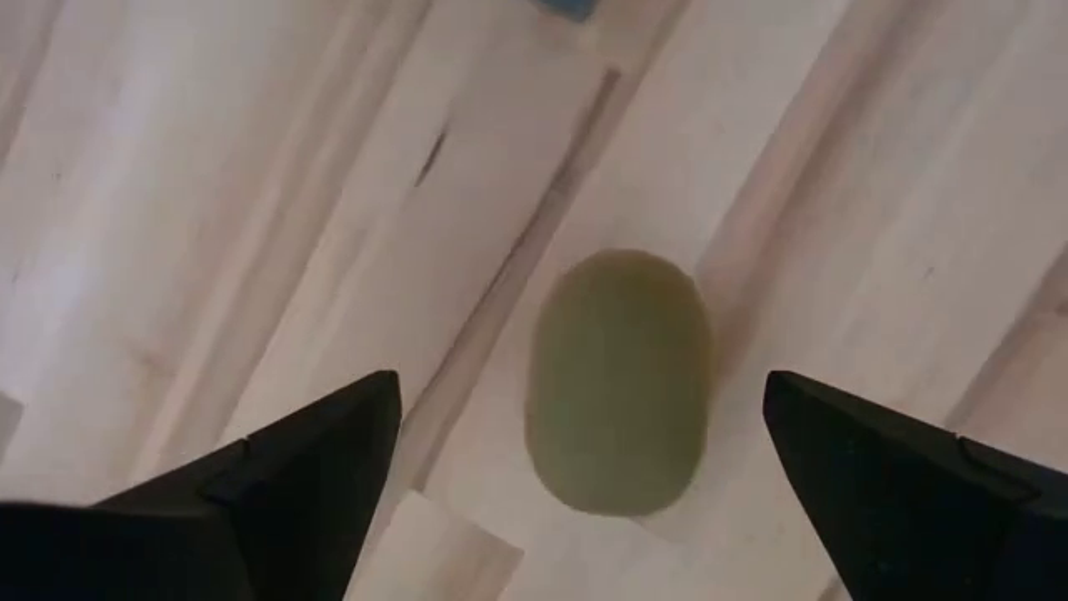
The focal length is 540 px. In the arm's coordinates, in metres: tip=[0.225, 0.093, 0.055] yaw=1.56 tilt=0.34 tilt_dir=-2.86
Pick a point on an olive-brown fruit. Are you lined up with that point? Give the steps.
Olive-brown fruit: pixel (616, 383)
Going straight down, the gripper lands at: (589, 384)
Gap right in the picture ≈ 0.007 m
Gap up in the picture ≈ 0.000 m
Picture right, in the arm's axes = (cos(yaw), sin(yaw)) = (cos(1.56), sin(1.56)) = (0.011, 1.000)
Picture up, in the arm's axes = (-sin(yaw), cos(yaw)) = (-1.000, 0.011)
Move = gap right × picture right + gap up × picture up = 0.007 × (0.011, 1.000) + 0.000 × (-1.000, 0.011) = (0.000, 0.007) m
Goal = tip + move = (0.225, 0.093) + (0.000, 0.007) = (0.225, 0.100) m
Length of the move = √(0.000² + 0.007²) = 0.007 m
Lined up (within 0.02 m)? 0.007 < 0.02, so yes
